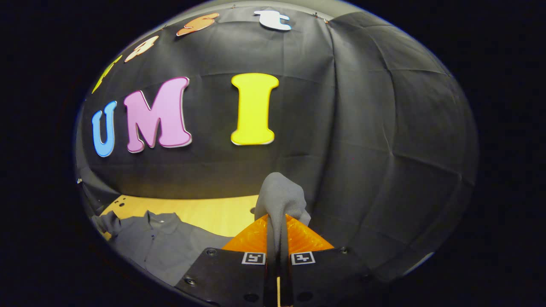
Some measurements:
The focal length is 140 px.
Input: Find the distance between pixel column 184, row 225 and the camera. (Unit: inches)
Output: ~14.8 inches
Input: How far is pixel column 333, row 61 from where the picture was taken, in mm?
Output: ~464 millimeters
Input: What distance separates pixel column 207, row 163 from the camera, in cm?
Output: ~50.5 centimeters
